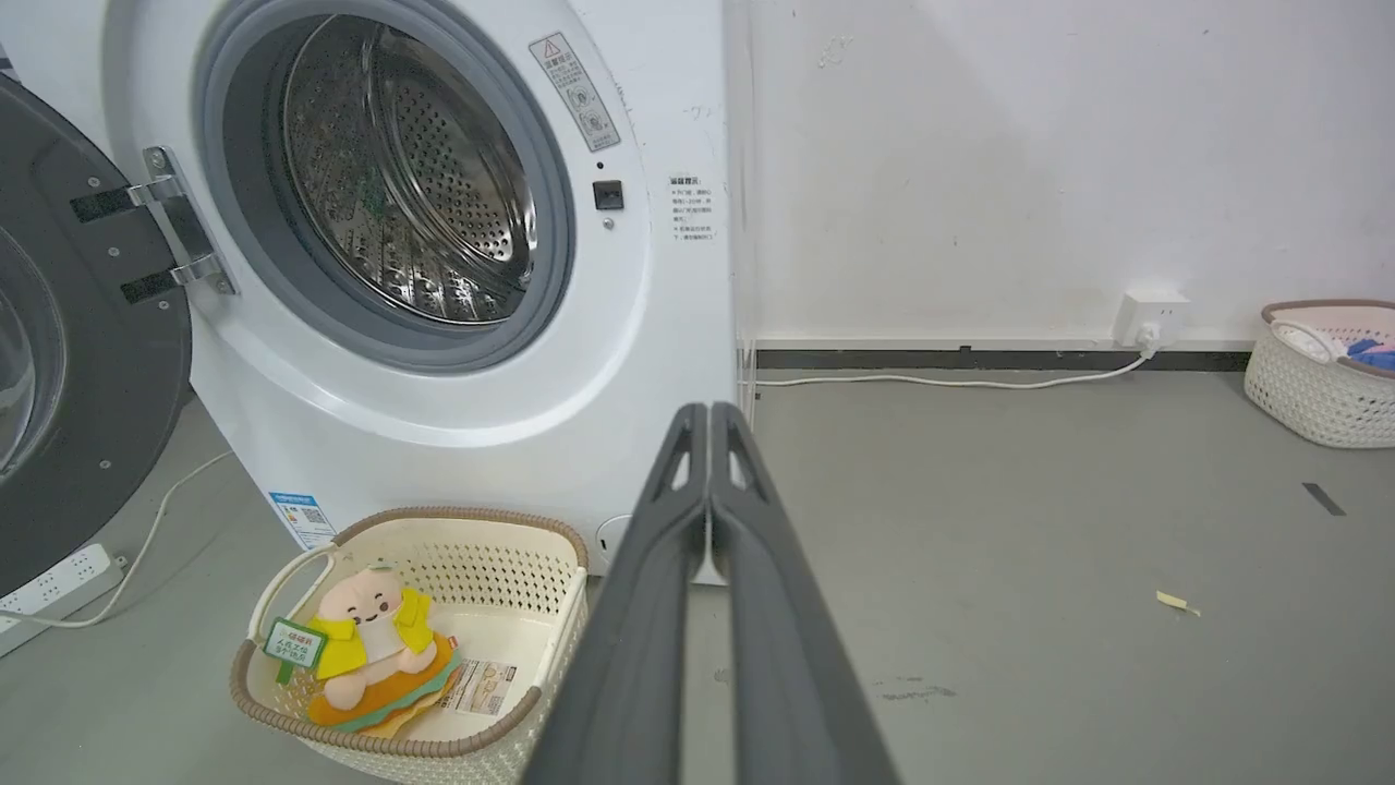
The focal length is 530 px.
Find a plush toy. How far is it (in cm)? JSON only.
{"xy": [385, 661], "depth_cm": 51.1}
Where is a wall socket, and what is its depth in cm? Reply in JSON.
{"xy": [1155, 306], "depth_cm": 86.1}
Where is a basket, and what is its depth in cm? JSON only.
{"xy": [496, 563], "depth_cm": 61.5}
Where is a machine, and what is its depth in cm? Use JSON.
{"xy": [438, 134], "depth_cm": 77.0}
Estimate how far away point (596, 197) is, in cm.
41.5
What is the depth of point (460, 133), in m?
0.77
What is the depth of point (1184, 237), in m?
0.83
